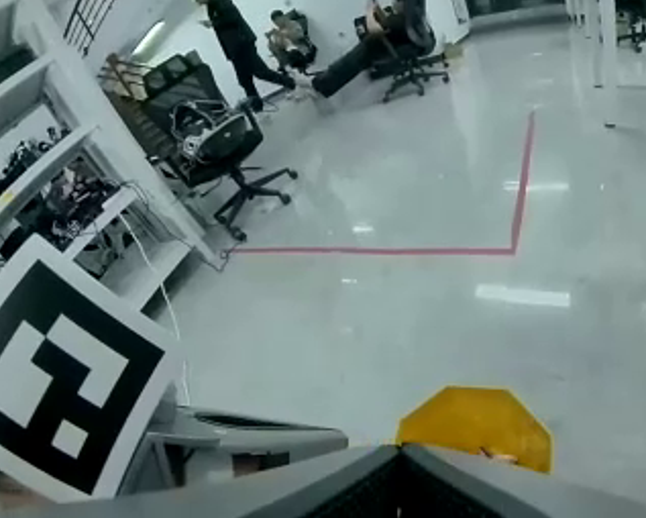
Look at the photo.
Could you work out the distance between the bin at (475,423) and point (174,196) in cm? Tell me briefly.
The 3D distance between the bin at (475,423) and point (174,196) comes to 236 cm.

point (229,337) further than 170 cm from cam
(Y/N)
N

Say how far point (292,380) is from point (479,333). (in cm) Tell me briefly.
The segment joining point (292,380) and point (479,333) has a length of 59 cm.

Distance of point (259,341) from the lens in cm? Tell me briefly.
The range from the camera to point (259,341) is 116 cm.

Which is further off, the bin at (475,423) or point (541,33)? Tell me briefly.
Of the bin at (475,423) and point (541,33), the one with the larger depth is point (541,33).

Quick sanity check: point (292,380) more than 170 cm out from the camera? (Y/N)
N

How distant is point (541,33) from point (229,337) in cm? Tell me briefly.
Between point (229,337) and point (541,33), the distance is 536 cm.

